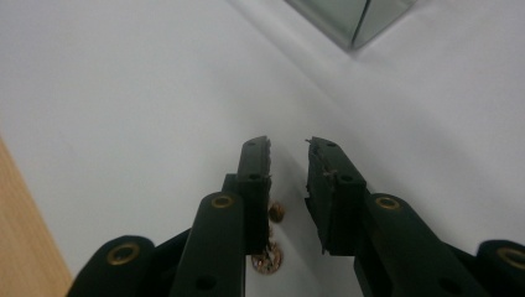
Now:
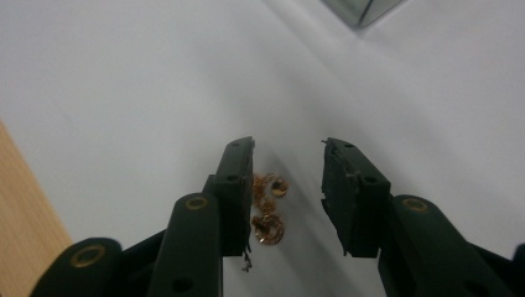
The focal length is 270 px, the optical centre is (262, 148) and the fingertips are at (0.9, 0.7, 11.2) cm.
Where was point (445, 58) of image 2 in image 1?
[443, 75]
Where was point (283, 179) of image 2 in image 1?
[280, 204]
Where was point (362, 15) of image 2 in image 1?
[353, 37]
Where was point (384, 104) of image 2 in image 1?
[382, 123]
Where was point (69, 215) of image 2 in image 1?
[70, 245]
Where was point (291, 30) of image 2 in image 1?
[285, 55]
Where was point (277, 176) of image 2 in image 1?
[275, 201]
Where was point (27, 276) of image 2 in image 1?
out of view
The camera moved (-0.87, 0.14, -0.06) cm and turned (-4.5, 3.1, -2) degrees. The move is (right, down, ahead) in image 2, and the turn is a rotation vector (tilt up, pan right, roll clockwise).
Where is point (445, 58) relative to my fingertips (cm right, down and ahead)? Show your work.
Match in image 1: (443, 75)
Lens distortion: small
Without the rotation = (443, 75) rotated by (4.5, -3.1, 2) degrees = (429, 61)
Parallax in x = 429 − 445 = -16 px
Pixels from centre = 429 − 262 = 167 px
Depth = (focal length × move right − pixels from centre × move ahead) ÷ parallax = (270 × (-0.87) − 167 × (-0.06)) ÷ (-16) = (-234.9 − (-10.02)) ÷ (-16) = -224.88 ÷ (-16) = 14.1 cm
Right of the camera = (x − centre x) × depth ÷ focal length = (445 − 262) × 14.1 ÷ 270 = 9.6 cm
Down from the camera = (y − centre y) × depth ÷ focal length = (58 − 148) × 14.1 ÷ 270 = -4.7 cm
Offset = (right, down, depth) − fingertips = (9.6, -4.7, 14.1) − (0.9, 0.7, 11.2) = (8.7, -5.4, 2.9) cm
Between the fingers? no
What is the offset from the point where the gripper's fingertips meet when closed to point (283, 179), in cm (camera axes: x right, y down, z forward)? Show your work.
Match in image 1: (280, 204)
Lens distortion: small
Without the rotation = (280, 204) rotated by (4.5, -3.1, 2) degrees = (264, 182)
Parallax in x = 264 − 283 = -19 px
Pixels from centre = 264 − 262 = 2 px
Depth = (focal length × move right − pixels from centre × move ahead) ÷ parallax = (270 × (-0.87) − 2 × (-0.06)) ÷ (-19) = (-234.9 − (-0.12)) ÷ (-19) = -234.78 ÷ (-19) = 12.4 cm
Right of the camera = (x − centre x) × depth ÷ focal length = (283 − 262) × 12.4 ÷ 270 = 1.0 cm
Down from the camera = (y − centre y) × depth ÷ focal length = (179 − 148) × 12.4 ÷ 270 = 1.4 cm
Offset = (right, down, depth) − fingertips = (1.0, 1.4, 12.4) − (0.9, 0.7, 11.2) = (0.1, 0.7, 1.2) cm
Between the fingers? maybe
